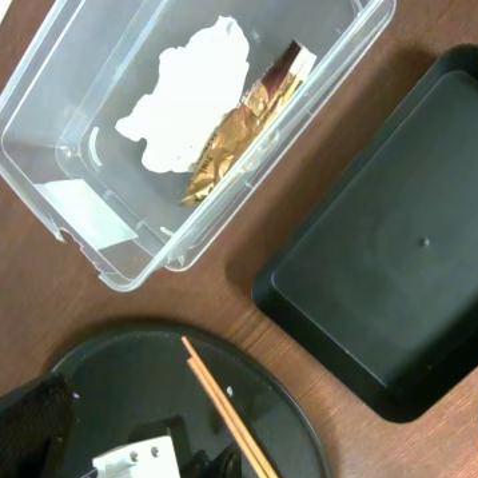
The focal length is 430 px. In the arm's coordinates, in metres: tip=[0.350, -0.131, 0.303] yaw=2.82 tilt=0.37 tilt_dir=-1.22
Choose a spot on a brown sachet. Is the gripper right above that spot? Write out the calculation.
Brown sachet: at (253, 115)
Going straight down, the gripper lands at: (357, 231)
Error right in the picture ~ -0.089 m
Error up in the picture ~ 0.101 m
Picture right, in the arm's axes = (cos(yaw), sin(yaw)) = (cos(2.82), sin(2.82)) = (-0.949, 0.316)
Picture up, in the arm's axes = (-sin(yaw), cos(yaw)) = (-0.316, -0.949)
Move = error right * picture right + error up * picture up = -0.089 * (-0.949, 0.316) + 0.101 * (-0.316, -0.949) = (0.053, -0.124) m
New position = tip + move = (0.350, -0.131) + (0.053, -0.124) = (0.403, -0.255) m
Length of the move = sqrt(0.053**2 + (-0.124)**2) = 0.135 m
Lined up (within 0.02 m)? 0.135 >= 0.02, so no
